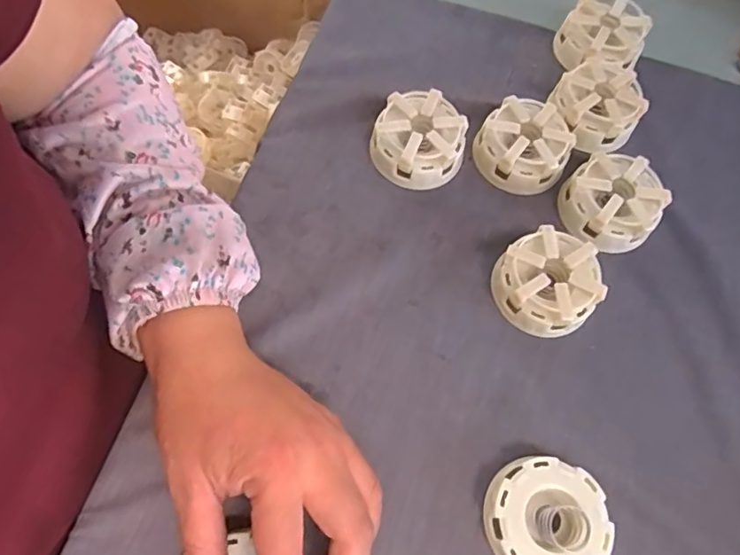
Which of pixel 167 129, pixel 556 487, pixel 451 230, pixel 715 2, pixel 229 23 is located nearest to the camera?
pixel 556 487

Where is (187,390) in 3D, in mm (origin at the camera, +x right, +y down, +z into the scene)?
(-88, 55, 269)

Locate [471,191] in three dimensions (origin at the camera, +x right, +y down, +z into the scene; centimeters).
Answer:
(7.4, -6.3, 40.1)

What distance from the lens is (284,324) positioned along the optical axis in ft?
1.15

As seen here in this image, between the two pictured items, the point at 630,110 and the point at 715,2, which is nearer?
the point at 630,110

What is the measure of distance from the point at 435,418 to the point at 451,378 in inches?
1.08

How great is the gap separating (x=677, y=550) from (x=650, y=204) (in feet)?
0.69

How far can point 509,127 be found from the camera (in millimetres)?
383

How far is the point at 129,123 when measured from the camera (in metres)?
0.33

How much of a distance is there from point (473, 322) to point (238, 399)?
161 millimetres

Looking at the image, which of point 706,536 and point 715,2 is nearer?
point 706,536

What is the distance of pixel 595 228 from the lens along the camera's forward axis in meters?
0.36

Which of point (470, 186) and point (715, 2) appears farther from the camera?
point (715, 2)

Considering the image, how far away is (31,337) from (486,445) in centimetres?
24.3

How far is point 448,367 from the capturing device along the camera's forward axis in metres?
0.34

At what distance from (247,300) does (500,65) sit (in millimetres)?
275

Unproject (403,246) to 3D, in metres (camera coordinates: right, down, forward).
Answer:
(0.023, -0.021, 0.375)

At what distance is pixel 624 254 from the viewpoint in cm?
38.1

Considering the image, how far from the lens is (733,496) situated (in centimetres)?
32.4

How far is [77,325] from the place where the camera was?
27.4cm

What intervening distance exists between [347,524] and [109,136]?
9.78 inches

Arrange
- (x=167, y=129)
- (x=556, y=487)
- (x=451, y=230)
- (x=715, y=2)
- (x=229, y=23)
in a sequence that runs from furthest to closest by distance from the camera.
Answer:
(x=229, y=23)
(x=715, y=2)
(x=451, y=230)
(x=167, y=129)
(x=556, y=487)

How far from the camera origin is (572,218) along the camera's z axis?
1.239 feet
